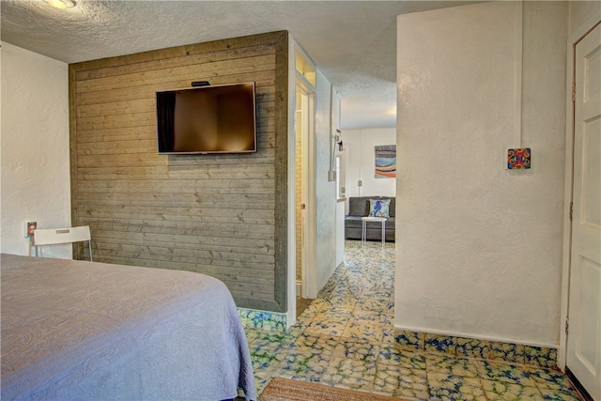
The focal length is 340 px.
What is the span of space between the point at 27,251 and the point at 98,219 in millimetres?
598

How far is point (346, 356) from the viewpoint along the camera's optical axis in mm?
2367

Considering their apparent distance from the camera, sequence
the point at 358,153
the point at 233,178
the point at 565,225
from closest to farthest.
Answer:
the point at 565,225
the point at 233,178
the point at 358,153

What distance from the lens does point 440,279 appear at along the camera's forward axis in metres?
2.34

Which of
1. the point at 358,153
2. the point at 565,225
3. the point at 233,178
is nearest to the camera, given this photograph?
the point at 565,225

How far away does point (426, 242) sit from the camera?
2.37 meters

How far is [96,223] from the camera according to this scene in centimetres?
329

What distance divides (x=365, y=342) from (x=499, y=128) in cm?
179

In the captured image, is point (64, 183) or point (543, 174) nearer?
point (543, 174)

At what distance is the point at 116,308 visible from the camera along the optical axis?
125 centimetres

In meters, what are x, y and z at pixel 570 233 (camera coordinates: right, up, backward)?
(1.66, -0.20, -2.07)

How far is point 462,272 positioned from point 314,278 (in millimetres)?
1636

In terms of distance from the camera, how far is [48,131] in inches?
123

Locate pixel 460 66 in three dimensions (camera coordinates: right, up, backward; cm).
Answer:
(107, 90, -225)

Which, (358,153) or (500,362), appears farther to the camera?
(358,153)

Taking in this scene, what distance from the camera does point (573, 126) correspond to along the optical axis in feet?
6.66

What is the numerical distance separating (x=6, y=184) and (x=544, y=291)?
4152 mm

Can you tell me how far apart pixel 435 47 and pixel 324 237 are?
2.24 metres

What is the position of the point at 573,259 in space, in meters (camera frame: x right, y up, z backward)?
(1.66, -0.36, -2.04)

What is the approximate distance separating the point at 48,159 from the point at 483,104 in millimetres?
3688

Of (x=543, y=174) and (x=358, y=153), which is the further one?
(x=358, y=153)

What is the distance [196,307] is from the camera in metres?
1.46

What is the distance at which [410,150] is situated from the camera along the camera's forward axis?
2.38m
